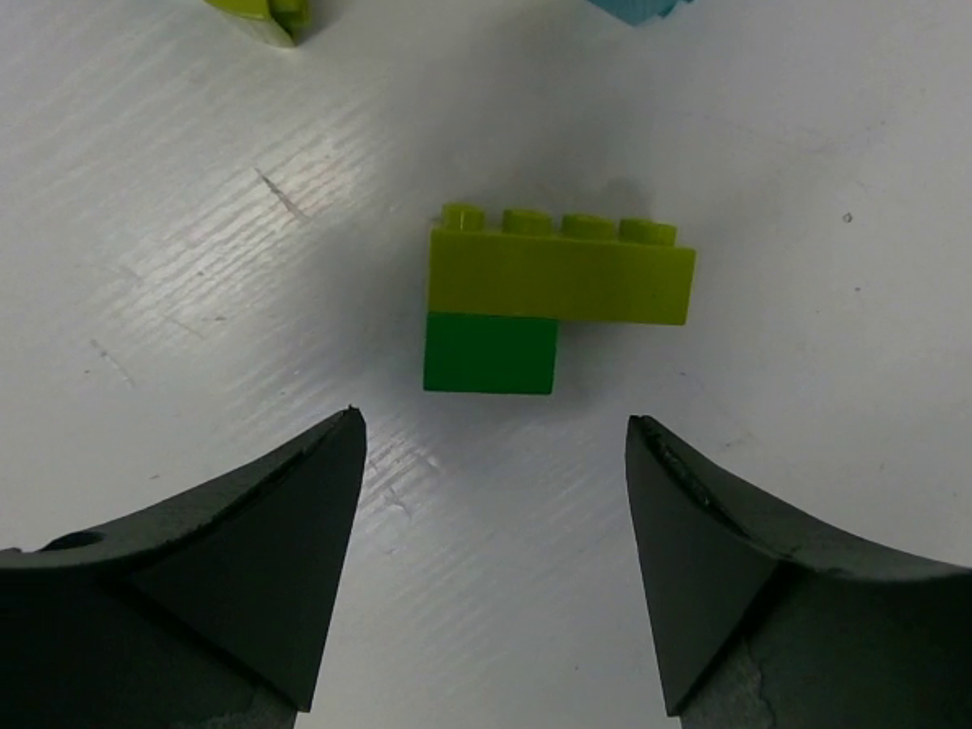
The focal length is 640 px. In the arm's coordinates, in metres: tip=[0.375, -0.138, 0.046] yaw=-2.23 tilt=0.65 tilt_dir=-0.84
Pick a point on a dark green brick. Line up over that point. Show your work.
Dark green brick: pixel (505, 355)
Where the gripper would land: (482, 379)
Error right in the picture ≈ 0.003 m
Error up in the picture ≈ 0.015 m
Picture right, in the arm's axes = (cos(yaw), sin(yaw)) = (cos(-2.23), sin(-2.23)) = (-0.612, -0.790)
Picture up, in the arm's axes = (-sin(yaw), cos(yaw)) = (0.790, -0.612)
Move = error right × picture right + error up × picture up = 0.003 × (-0.612, -0.790) + 0.015 × (0.790, -0.612) = (0.010, -0.012) m
New position = tip + move = (0.375, -0.138) + (0.010, -0.012) = (0.385, -0.150) m
Length of the move = √(0.010² + (-0.012)²) = 0.016 m
Lined up before moving (within 0.02 m)? 0.016 < 0.02, so yes
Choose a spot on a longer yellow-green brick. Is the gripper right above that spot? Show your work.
Longer yellow-green brick: pixel (592, 272)
Where the gripper would land: (482, 379)
Error right in the picture ≈ 0.024 m
Error up in the picture ≈ 0.035 m
Picture right, in the arm's axes = (cos(yaw), sin(yaw)) = (cos(-2.23), sin(-2.23)) = (-0.612, -0.790)
Picture up, in the arm's axes = (-sin(yaw), cos(yaw)) = (0.790, -0.612)
Move = error right × picture right + error up × picture up = 0.024 × (-0.612, -0.790) + 0.035 × (0.790, -0.612) = (0.013, -0.040) m
New position = tip + move = (0.375, -0.138) + (0.013, -0.040) = (0.388, -0.178) m
Length of the move = √(0.013² + (-0.040)²) = 0.042 m
Lined up (within 0.02 m)? 0.042 ≥ 0.02, so no
